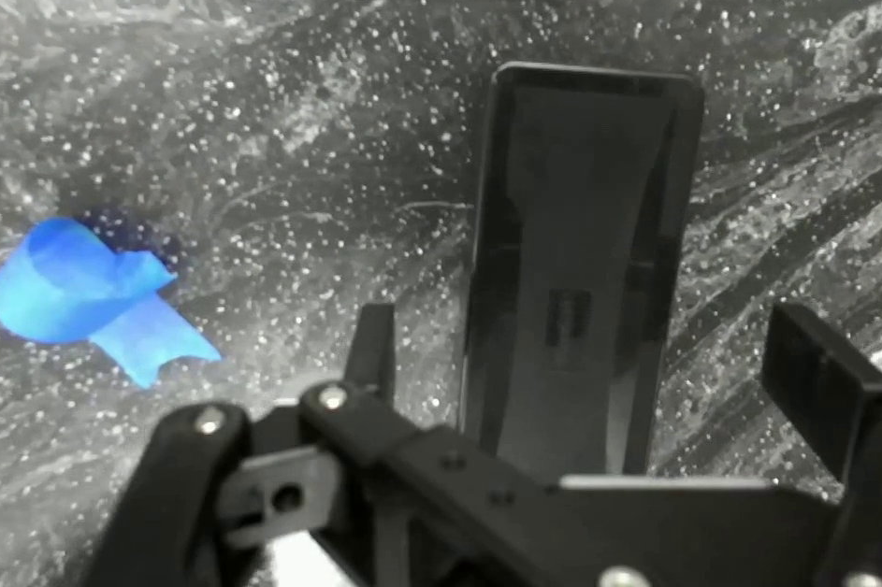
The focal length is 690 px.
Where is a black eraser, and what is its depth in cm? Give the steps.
Pixel: (585, 232)
Edges: (473, 259), (674, 285)
Span in the image = √((674 - 473)² + (285 - 259)²) = 203 px
Physical span ≈ 5.5 cm
Depth = focal length · physical span / span in the image = 690 · 5.5 / 203 = 18.7 cm
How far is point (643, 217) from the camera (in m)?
0.182
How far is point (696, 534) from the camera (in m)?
0.087
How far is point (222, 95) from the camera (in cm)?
17.8
